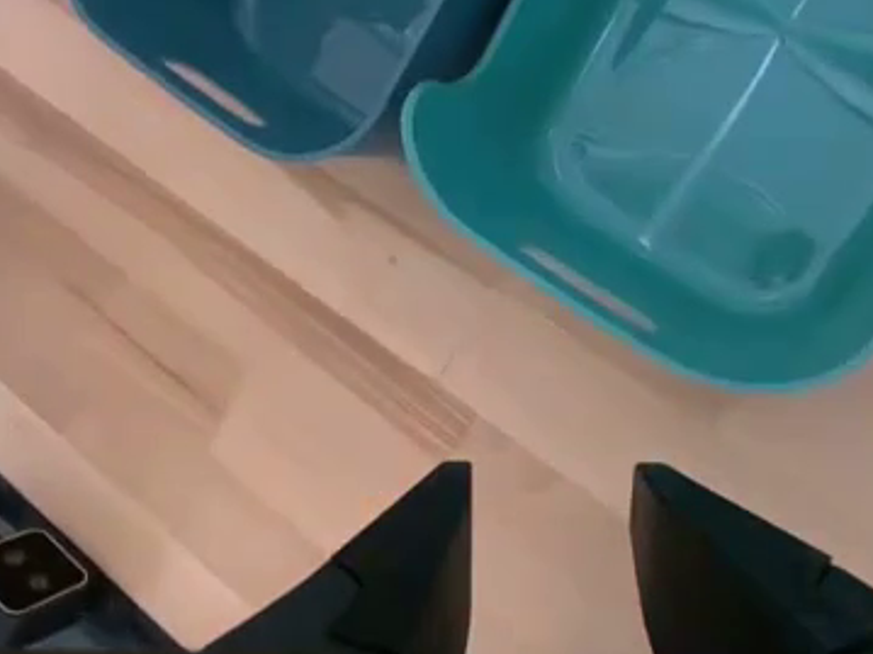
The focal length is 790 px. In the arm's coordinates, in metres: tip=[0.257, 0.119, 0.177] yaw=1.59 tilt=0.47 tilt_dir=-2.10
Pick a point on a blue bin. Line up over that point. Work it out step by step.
Blue bin: pixel (290, 8)
Spot straight below the gripper: (676, 382)
Offset right in the image ~ -0.176 m
Offset up in the image ~ 0.133 m
Image right, in the arm's axes = (cos(yaw), sin(yaw)) = (cos(1.59), sin(1.59)) = (-0.019, 1.000)
Image up, in the arm's axes = (-sin(yaw), cos(yaw)) = (-1.000, -0.019)
Move = offset right * image right + offset up * image up = -0.176 * (-0.019, 1.000) + 0.133 * (-1.000, -0.019) = (-0.130, -0.179) m
New position = tip + move = (0.257, 0.119) + (-0.130, -0.179) = (0.127, -0.060) m
Distance to move = sqrt((-0.130)**2 + (-0.179)**2) = 0.221 m
Already lined up (within 0.02 m)? 0.221 >= 0.02, so no
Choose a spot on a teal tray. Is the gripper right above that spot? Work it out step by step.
Teal tray: pixel (745, 125)
Spot straight below the gripper: (676, 382)
Offset right in the image ~ 0.005 m
Offset up in the image ~ 0.076 m
Image right, in the arm's axes = (cos(yaw), sin(yaw)) = (cos(1.59), sin(1.59)) = (-0.019, 1.000)
Image up, in the arm's axes = (-sin(yaw), cos(yaw)) = (-1.000, -0.019)
Move = offset right * image right + offset up * image up = 0.005 * (-0.019, 1.000) + 0.076 * (-1.000, -0.019) = (-0.076, 0.004) m
New position = tip + move = (0.257, 0.119) + (-0.076, 0.004) = (0.181, 0.123) m
Distance to move = sqrt((-0.076)**2 + 0.004**2) = 0.076 m
Lined up (within 0.02 m)? 0.076 >= 0.02, so no
